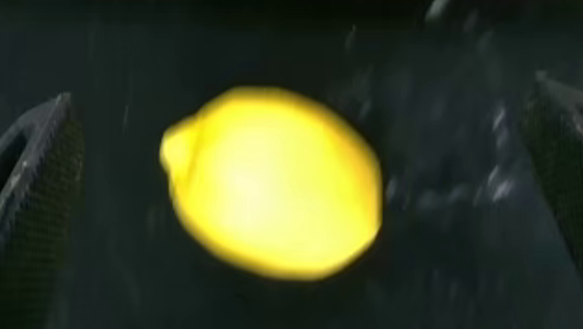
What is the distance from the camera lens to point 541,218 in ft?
0.941

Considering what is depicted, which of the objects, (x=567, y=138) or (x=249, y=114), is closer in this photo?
(x=567, y=138)

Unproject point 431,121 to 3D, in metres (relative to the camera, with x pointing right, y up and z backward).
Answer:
(0.060, 0.019, -0.263)

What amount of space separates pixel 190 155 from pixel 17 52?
0.087m

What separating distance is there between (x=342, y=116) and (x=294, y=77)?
0.027 meters

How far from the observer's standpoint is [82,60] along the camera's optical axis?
0.764ft

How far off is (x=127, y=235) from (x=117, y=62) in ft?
0.248

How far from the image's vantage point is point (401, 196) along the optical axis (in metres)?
0.273

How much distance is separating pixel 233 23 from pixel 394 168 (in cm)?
9.5

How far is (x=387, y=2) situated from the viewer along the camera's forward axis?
0.244 meters

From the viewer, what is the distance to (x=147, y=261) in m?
0.265

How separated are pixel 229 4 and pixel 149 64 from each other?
4.0 centimetres

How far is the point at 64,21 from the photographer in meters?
0.227

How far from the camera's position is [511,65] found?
0.854 ft

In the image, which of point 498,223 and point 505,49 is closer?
point 505,49

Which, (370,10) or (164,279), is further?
(164,279)

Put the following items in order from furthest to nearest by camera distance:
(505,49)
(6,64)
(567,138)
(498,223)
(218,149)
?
(498,223)
(505,49)
(6,64)
(218,149)
(567,138)

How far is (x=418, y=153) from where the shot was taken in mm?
267

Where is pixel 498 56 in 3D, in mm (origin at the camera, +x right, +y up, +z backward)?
(88, 46, -258)

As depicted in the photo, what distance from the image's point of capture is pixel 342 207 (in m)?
0.213

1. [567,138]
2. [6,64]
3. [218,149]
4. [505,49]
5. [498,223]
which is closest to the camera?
[567,138]

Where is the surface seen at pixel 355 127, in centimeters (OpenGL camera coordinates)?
(2.7, 1.6, -25.9)

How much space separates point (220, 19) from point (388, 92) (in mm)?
77
